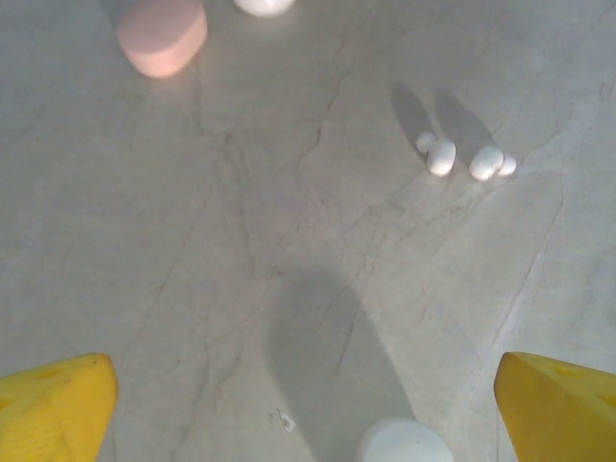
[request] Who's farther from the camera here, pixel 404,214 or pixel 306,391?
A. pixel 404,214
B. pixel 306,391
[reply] A. pixel 404,214
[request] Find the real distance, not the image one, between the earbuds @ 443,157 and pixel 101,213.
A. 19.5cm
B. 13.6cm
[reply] A. 19.5cm
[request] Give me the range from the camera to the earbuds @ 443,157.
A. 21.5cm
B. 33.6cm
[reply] A. 21.5cm
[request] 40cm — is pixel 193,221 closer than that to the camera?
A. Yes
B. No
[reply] A. Yes
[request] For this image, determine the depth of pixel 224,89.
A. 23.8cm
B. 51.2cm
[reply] A. 23.8cm
